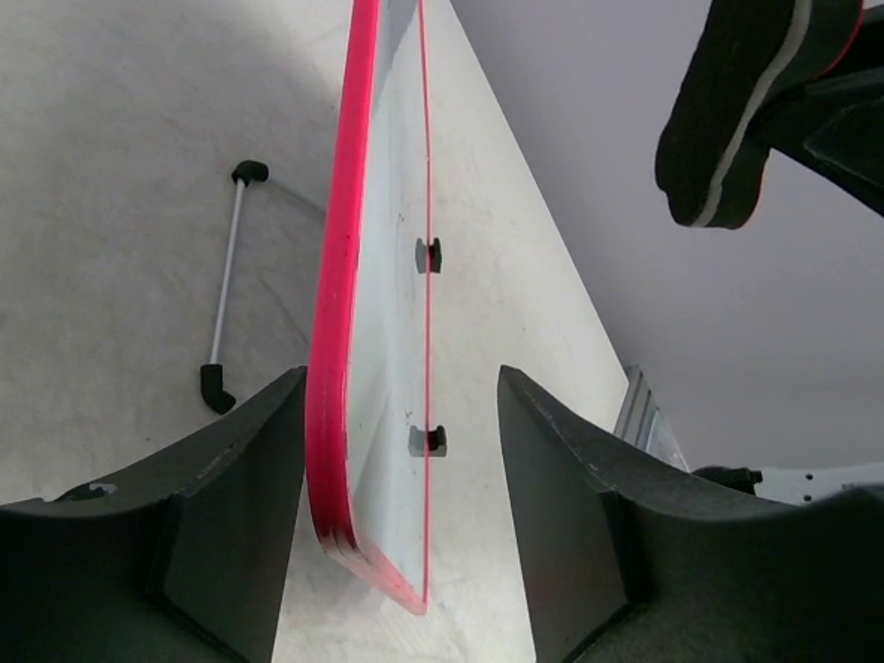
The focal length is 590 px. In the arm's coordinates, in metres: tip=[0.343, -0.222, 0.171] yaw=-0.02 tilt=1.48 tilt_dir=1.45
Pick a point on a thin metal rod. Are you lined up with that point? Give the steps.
Thin metal rod: at (238, 200)
Spot straight below the gripper: (119, 485)
Gap right in the image ≈ 0.025 m
Gap up in the image ≈ 0.169 m
Image right, in the arm's axes = (cos(yaw), sin(yaw)) = (cos(-0.02), sin(-0.02)) = (1.000, -0.020)
Image up, in the arm's axes = (-sin(yaw), cos(yaw)) = (0.020, 1.000)
Move = gap right × image right + gap up × image up = 0.025 × (1.000, -0.020) + 0.169 × (0.020, 1.000) = (0.028, 0.169) m
Target = tip + move = (0.343, -0.222) + (0.028, 0.169) = (0.371, -0.053) m
Distance to move = √(0.028² + 0.169²) = 0.171 m
Lined up (within 0.02 m)? 0.171 ≥ 0.02, so no
